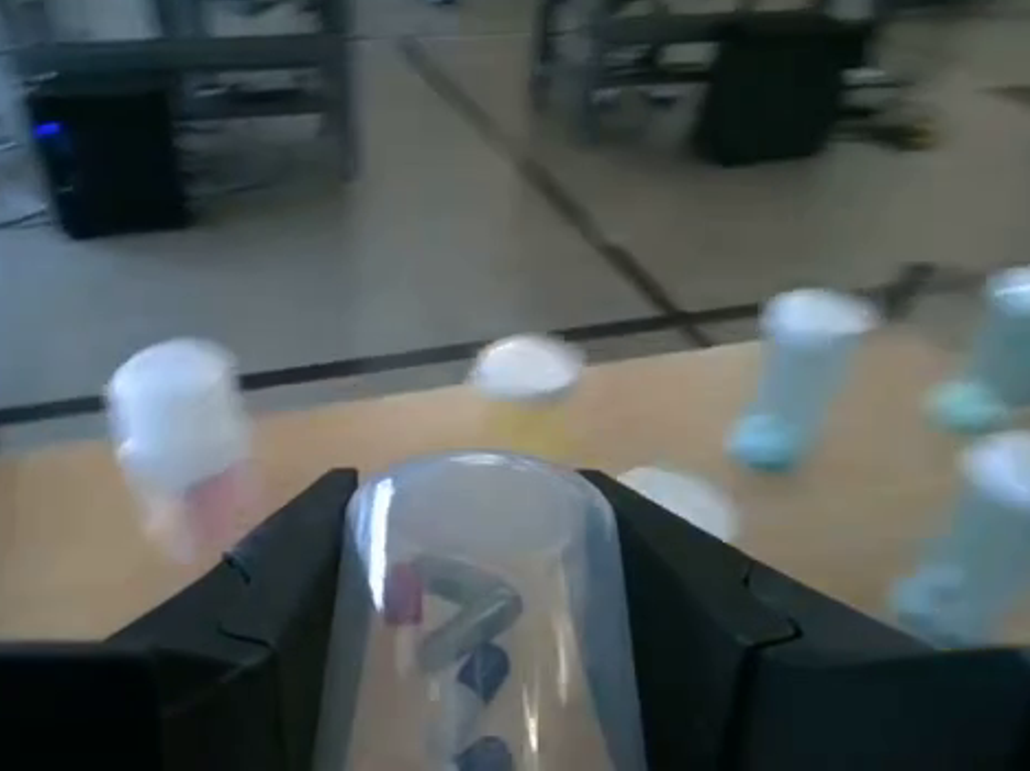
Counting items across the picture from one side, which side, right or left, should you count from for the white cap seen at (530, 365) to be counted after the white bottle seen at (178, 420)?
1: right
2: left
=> 2
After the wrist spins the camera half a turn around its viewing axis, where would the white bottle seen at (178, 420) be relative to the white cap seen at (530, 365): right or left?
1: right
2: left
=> 1
